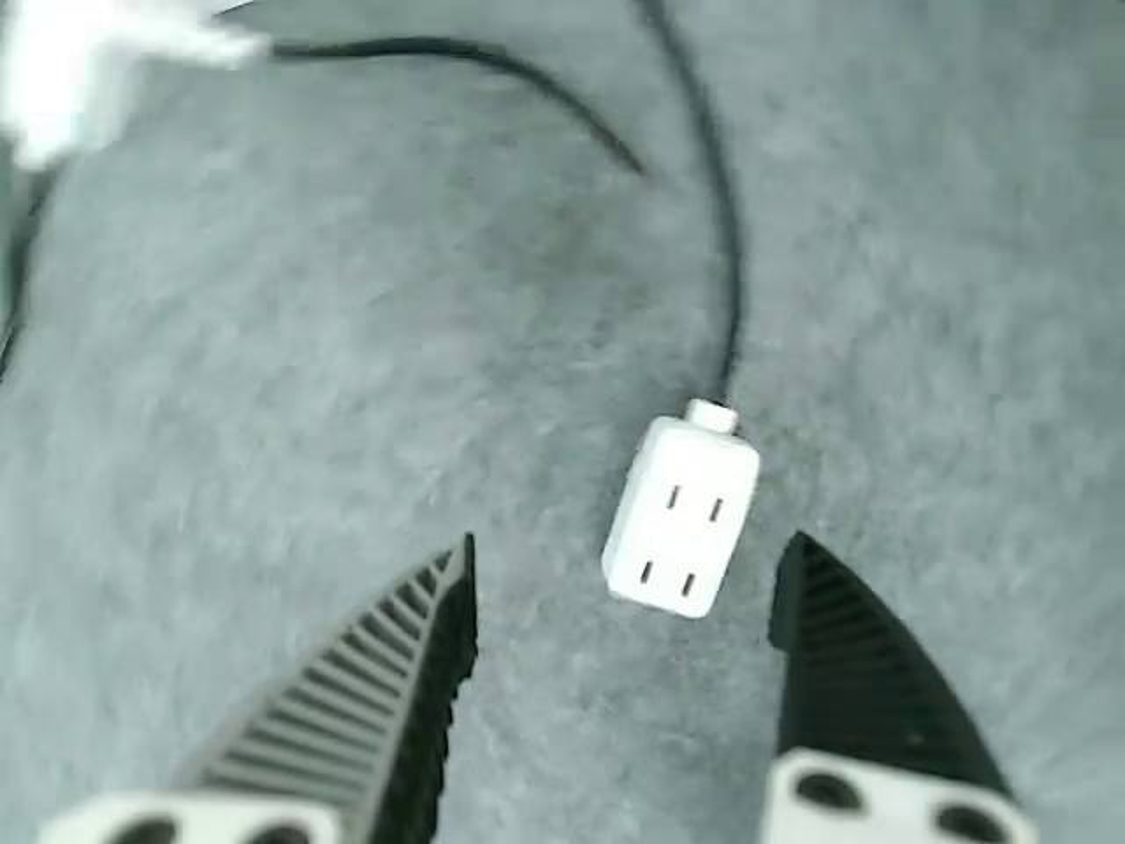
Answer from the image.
Width across the white outlet socket, please.
Answer:
0.031 metres
What is the maximum extent of the white outlet socket?
Answer:
0.053 metres
